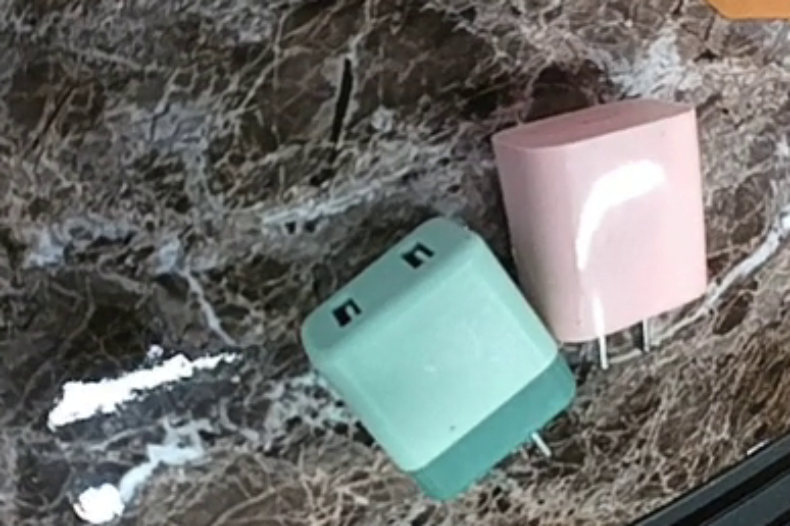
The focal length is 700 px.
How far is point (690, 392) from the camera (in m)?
0.18
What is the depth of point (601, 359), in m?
0.17
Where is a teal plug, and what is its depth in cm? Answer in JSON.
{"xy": [433, 347], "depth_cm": 13.1}
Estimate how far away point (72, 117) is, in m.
0.13
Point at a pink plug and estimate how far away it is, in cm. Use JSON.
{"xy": [601, 182], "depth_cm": 12.6}
